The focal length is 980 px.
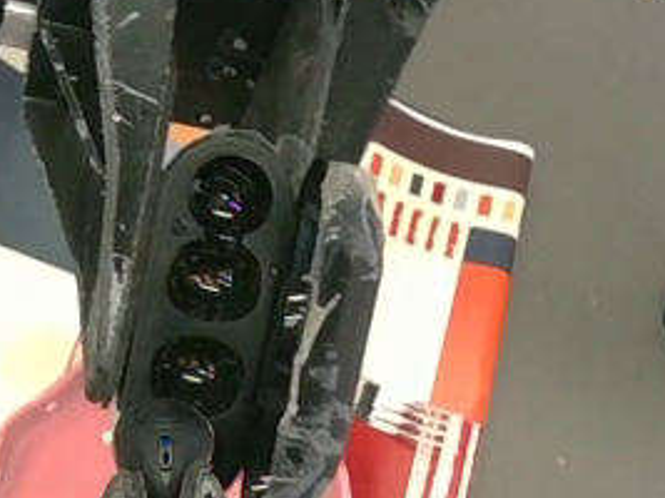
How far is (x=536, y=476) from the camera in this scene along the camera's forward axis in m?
0.573

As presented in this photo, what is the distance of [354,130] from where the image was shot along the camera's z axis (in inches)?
7.35

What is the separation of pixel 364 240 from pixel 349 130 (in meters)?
0.035

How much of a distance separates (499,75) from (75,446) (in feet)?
1.191

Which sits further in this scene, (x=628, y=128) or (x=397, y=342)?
(x=628, y=128)

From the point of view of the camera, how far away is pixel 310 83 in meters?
0.187

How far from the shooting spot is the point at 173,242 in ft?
0.553

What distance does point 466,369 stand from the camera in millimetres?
557

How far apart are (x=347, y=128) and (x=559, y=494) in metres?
0.443

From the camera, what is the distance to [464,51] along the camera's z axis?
2.109 ft

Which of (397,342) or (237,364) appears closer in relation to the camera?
(237,364)

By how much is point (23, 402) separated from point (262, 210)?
0.316 meters

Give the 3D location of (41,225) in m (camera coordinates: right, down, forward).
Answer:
(-0.146, -0.012, 0.481)

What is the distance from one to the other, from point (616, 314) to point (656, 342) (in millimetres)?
34

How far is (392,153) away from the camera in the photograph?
0.593 m

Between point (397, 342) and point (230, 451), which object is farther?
point (397, 342)

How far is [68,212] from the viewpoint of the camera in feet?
0.656

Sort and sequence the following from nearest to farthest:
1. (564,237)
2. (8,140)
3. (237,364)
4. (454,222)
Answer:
(237,364), (8,140), (454,222), (564,237)

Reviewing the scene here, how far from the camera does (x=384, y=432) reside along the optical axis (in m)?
0.530

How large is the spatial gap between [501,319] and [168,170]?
43.1 centimetres

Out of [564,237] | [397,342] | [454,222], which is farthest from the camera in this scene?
[564,237]

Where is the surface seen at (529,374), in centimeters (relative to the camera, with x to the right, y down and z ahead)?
(11.4, 7.5, 59.2)

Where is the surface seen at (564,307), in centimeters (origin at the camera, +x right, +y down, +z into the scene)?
(13.9, 3.7, 61.8)
